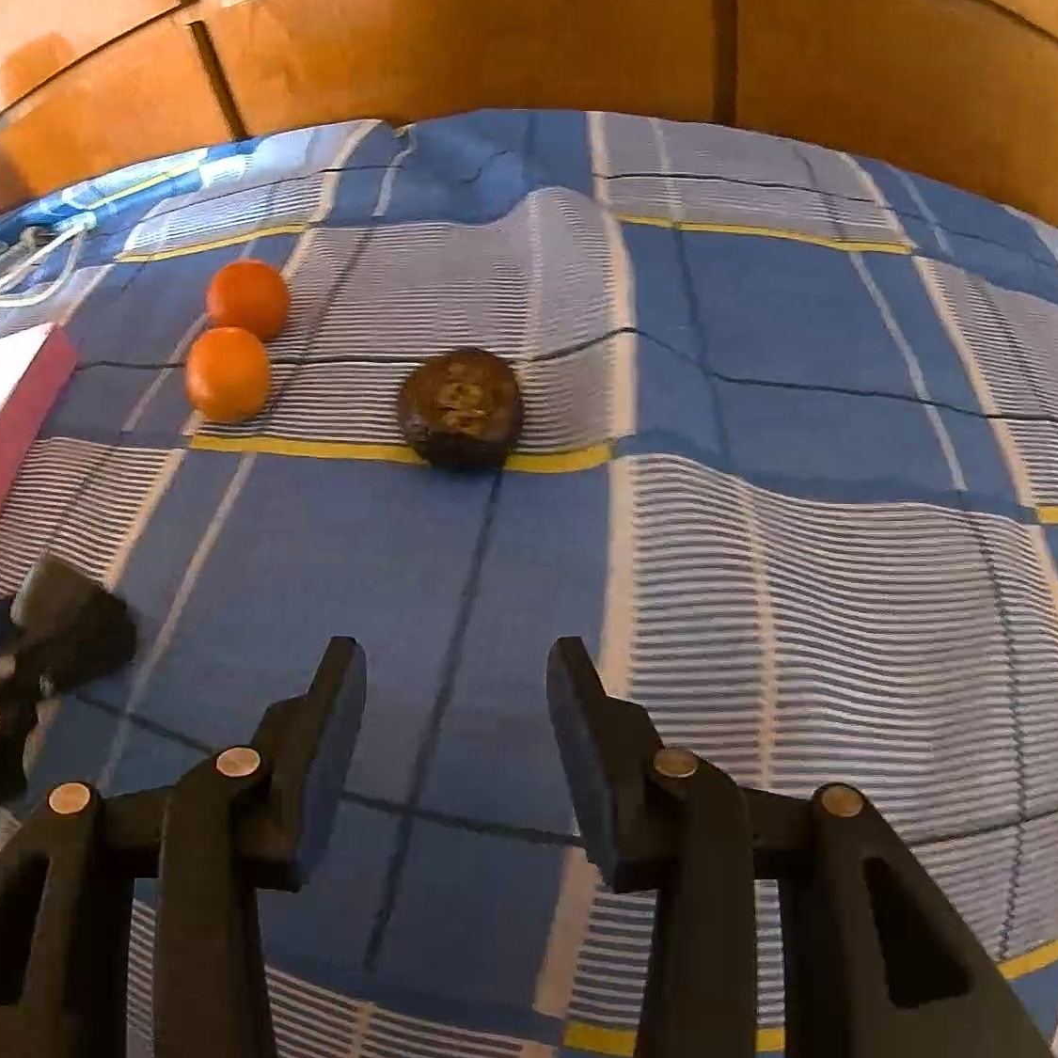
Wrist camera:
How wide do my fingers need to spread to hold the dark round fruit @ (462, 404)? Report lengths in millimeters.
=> 40 mm, roughly.
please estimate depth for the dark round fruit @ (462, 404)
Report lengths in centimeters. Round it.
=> 17 cm from the camera.
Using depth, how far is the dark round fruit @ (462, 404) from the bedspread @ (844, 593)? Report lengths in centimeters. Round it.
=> 13 cm
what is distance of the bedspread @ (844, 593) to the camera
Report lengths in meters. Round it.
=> Close to 0.13 m.
